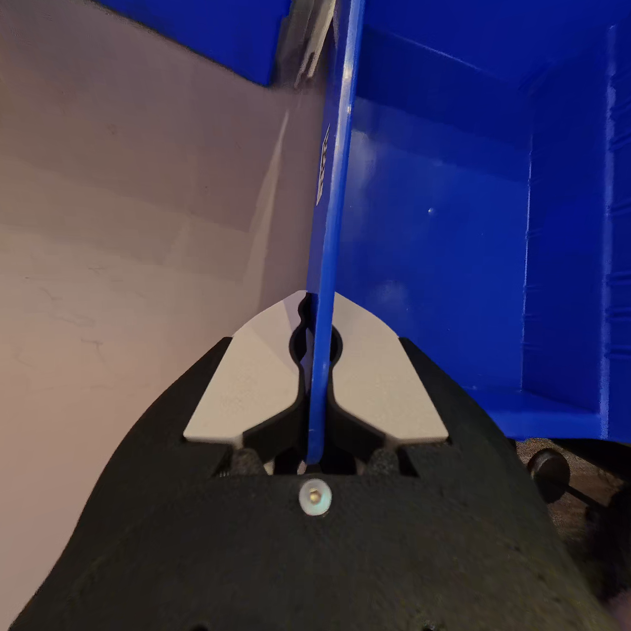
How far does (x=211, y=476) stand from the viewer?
0.056 m

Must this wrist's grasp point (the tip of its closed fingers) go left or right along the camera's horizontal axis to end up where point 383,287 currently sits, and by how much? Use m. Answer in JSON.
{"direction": "right", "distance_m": 0.049}

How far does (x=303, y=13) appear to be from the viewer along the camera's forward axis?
0.606 feet

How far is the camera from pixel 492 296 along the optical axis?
0.212 meters

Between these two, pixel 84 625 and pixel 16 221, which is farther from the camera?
pixel 16 221

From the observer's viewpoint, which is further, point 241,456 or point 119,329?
point 119,329

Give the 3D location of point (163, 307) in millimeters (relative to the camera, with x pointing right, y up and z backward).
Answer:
(-98, 5, -171)

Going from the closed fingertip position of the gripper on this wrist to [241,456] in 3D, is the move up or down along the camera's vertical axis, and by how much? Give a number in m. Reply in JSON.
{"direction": "down", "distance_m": 0.042}

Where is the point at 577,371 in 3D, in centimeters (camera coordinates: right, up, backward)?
(18.1, -3.9, -18.2)

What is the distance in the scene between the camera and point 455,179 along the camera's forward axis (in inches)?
8.21

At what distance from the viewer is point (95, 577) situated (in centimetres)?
4.0

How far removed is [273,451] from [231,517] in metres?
0.026

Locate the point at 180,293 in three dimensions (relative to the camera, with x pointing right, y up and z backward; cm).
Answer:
(-8.8, 1.4, -17.3)

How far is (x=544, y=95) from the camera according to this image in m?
0.219

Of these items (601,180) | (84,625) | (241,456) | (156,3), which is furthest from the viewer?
(601,180)

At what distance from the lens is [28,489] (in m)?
0.156

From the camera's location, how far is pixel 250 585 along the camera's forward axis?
0.129 ft

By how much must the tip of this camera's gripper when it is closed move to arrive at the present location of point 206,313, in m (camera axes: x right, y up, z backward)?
(-0.074, -0.009, -0.035)

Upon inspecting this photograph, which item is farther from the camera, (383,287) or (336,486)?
(383,287)

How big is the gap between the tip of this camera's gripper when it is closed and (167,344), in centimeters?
10.5

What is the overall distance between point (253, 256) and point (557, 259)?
0.226 metres

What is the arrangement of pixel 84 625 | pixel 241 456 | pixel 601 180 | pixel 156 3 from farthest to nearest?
pixel 601 180, pixel 156 3, pixel 241 456, pixel 84 625

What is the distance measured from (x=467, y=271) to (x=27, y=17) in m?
0.318

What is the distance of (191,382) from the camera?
77 millimetres

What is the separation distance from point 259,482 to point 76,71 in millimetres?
243

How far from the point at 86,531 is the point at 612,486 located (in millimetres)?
2045

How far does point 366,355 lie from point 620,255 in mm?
201
